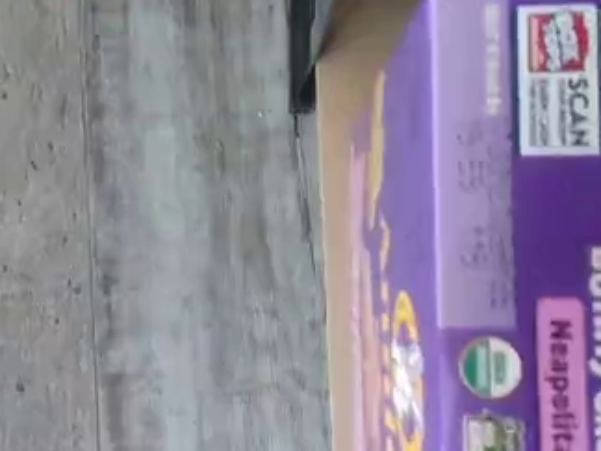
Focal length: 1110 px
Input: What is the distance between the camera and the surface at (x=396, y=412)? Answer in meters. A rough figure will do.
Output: about 0.23 m
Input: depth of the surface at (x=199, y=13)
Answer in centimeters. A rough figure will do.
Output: about 46 cm
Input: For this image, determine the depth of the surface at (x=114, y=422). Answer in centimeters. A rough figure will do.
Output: about 45 cm
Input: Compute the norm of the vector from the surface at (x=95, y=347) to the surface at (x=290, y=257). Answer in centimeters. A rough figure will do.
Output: about 9 cm
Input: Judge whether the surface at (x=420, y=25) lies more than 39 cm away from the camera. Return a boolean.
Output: false
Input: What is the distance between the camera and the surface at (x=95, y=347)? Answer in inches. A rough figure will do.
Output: about 18 in
